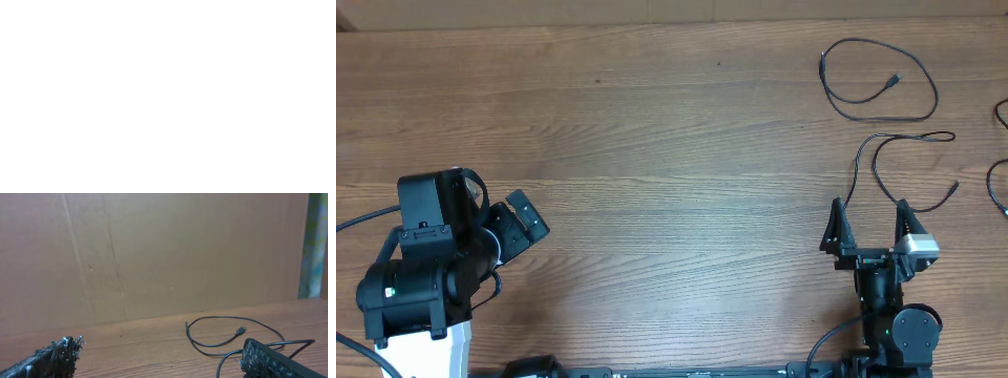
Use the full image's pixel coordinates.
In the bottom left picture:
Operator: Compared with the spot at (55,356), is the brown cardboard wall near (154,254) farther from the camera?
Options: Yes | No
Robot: Yes
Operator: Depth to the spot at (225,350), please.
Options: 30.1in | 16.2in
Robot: 16.2in
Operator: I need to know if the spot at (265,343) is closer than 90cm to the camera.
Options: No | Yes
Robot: Yes
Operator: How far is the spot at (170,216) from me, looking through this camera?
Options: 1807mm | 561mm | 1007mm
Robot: 561mm
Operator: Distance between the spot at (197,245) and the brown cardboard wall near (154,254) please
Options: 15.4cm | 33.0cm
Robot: 15.4cm
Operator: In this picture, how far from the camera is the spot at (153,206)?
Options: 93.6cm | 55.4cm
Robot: 55.4cm
